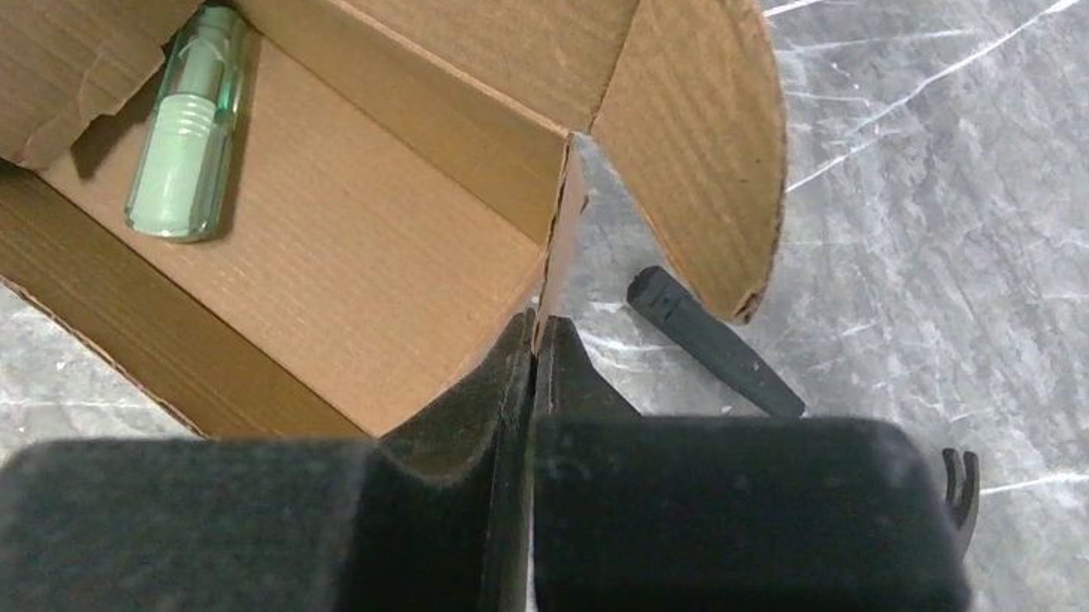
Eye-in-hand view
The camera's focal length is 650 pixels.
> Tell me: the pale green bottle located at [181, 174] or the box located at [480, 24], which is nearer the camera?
the box
